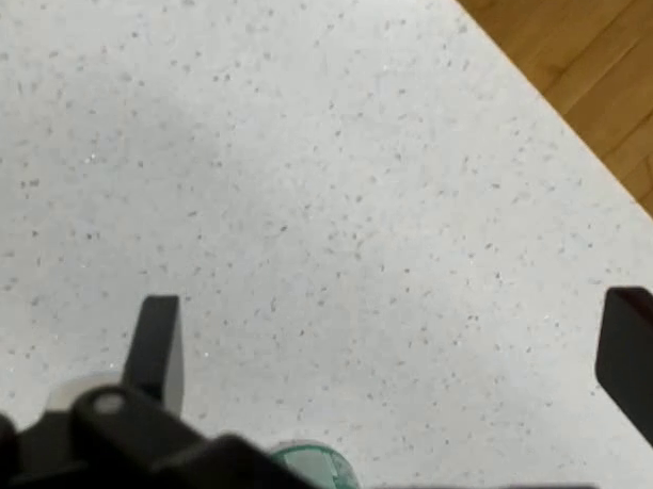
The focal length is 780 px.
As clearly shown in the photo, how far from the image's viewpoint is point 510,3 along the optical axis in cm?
129.1

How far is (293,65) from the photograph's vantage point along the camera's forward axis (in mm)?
316

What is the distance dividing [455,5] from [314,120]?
7.3 centimetres

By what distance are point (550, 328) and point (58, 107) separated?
253 millimetres

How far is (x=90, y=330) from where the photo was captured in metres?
0.34

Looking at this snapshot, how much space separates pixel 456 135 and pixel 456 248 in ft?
0.17

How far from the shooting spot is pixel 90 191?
312 mm

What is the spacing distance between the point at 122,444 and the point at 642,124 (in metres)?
1.47

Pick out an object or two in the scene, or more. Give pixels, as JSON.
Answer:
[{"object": "can", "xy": [325, 468]}]

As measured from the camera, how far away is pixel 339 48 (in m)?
0.32

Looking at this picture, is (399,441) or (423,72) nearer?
(423,72)

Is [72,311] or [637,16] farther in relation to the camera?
[637,16]

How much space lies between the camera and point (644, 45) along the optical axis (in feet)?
4.52

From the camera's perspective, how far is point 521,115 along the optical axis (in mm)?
352

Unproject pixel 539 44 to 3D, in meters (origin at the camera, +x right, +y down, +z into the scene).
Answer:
(0.345, -0.329, 1.329)

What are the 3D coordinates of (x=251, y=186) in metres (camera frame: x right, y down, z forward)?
(-0.032, -0.024, 0.330)

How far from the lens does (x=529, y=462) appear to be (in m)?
0.42

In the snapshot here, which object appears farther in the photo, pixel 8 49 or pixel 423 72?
pixel 423 72
